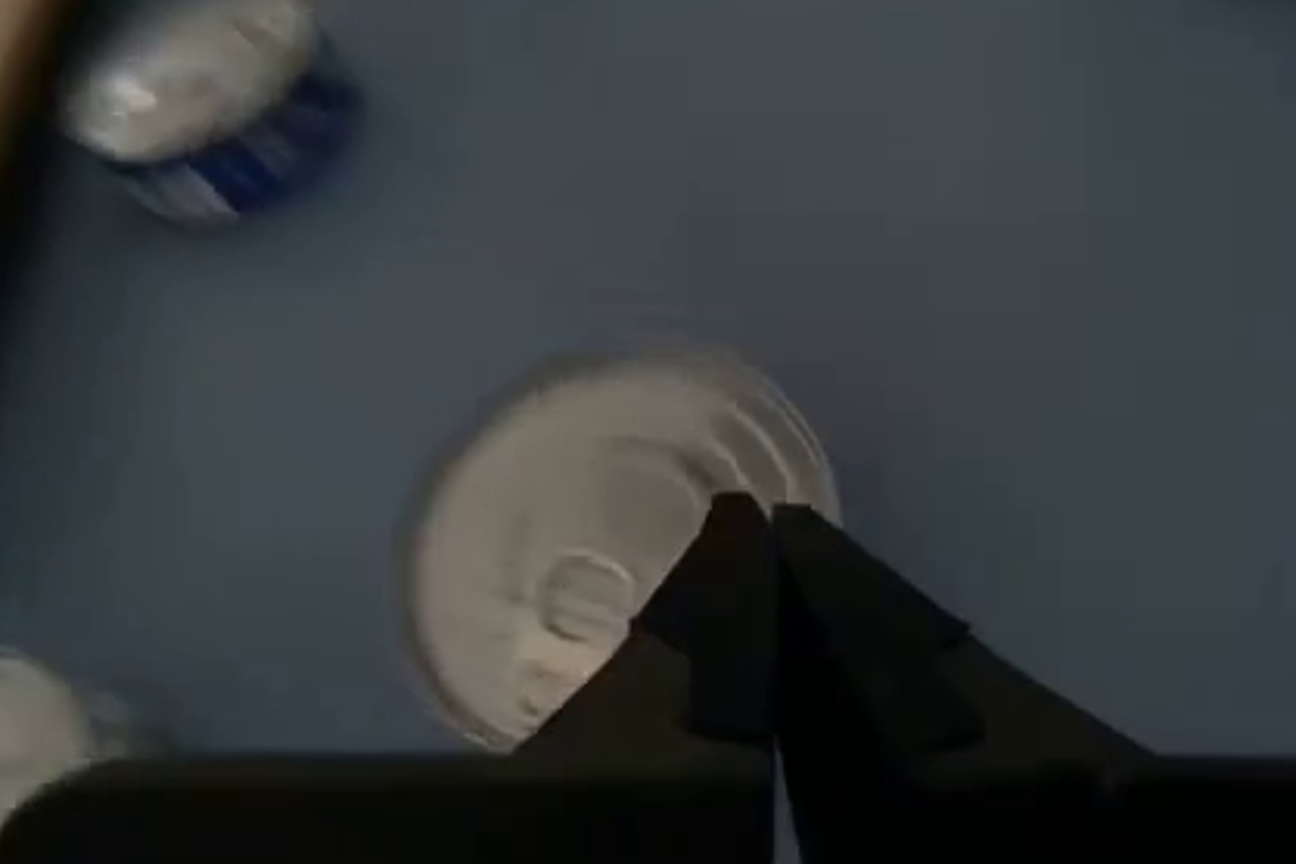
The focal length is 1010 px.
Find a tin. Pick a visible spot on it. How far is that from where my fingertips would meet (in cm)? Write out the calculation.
Where the fingertips would meet: pixel (785, 559), depth ≈ 11.0 cm
Tin: pixel (212, 107), depth ≈ 30.1 cm
Forward = object depth − fingertip depth = 30.1 − 11.0 = 19.1 cm
Right of the fingertips ≈ -15.4 cm
Down from the fingertips ≈ -10.2 cm
Distance = √(forward² + right² + down²) = √(19.1² + (-15.4)² + (-10.2)²) = 26.6 cm
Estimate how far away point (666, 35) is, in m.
0.322
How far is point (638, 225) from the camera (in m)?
0.276
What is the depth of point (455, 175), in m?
0.305
